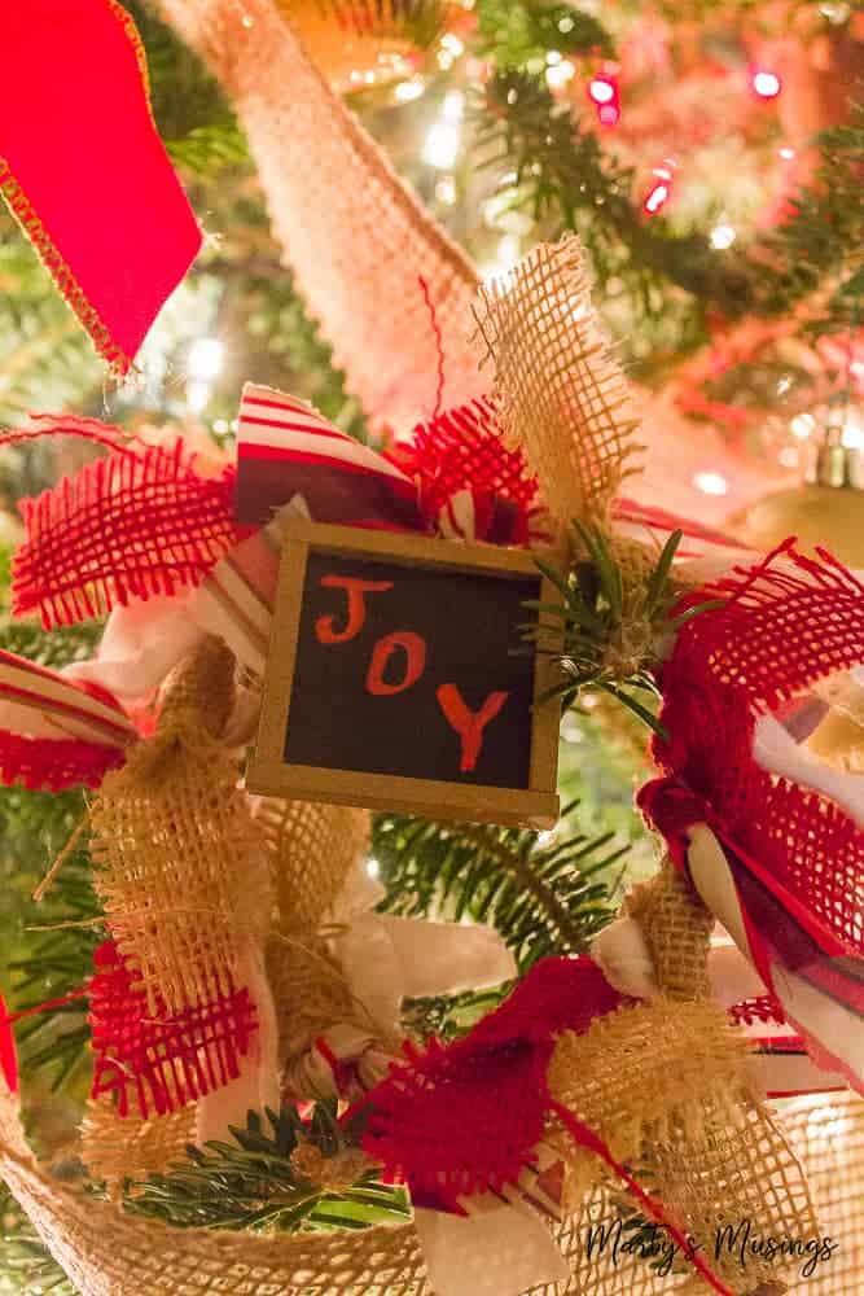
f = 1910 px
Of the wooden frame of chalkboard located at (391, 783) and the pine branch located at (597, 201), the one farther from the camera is the pine branch.
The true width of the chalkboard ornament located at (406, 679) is 0.075 metres.
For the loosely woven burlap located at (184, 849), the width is 0.041 metres.
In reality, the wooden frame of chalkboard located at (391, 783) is 0.081 metres wide.
